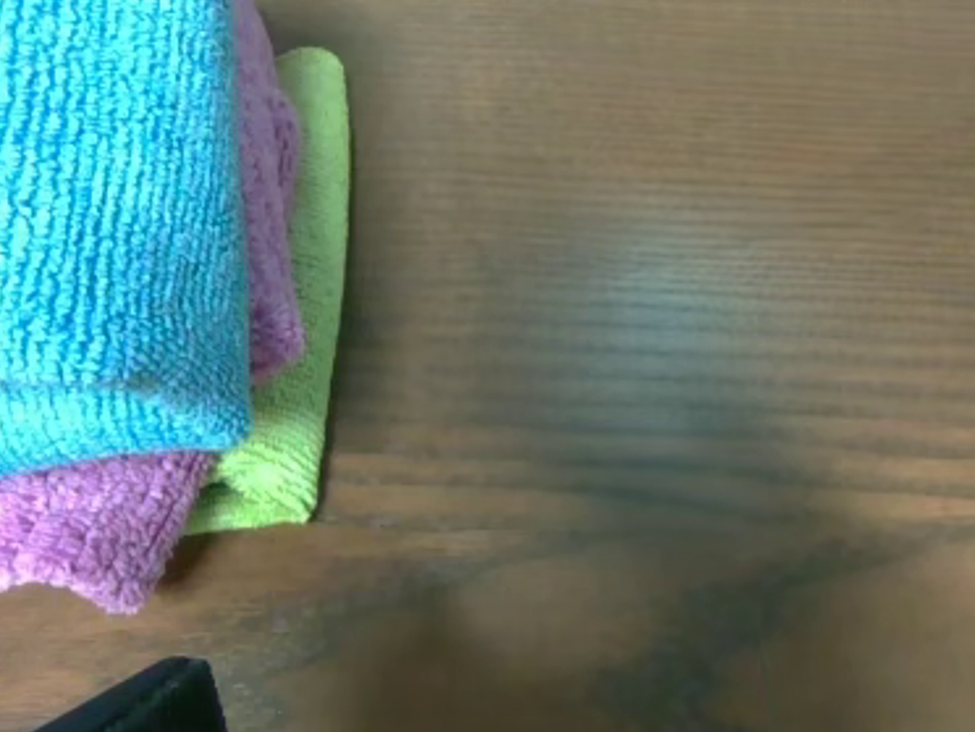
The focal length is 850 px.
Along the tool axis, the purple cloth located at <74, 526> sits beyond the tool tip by 5 centimetres.
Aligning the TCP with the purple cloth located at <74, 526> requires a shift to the left.
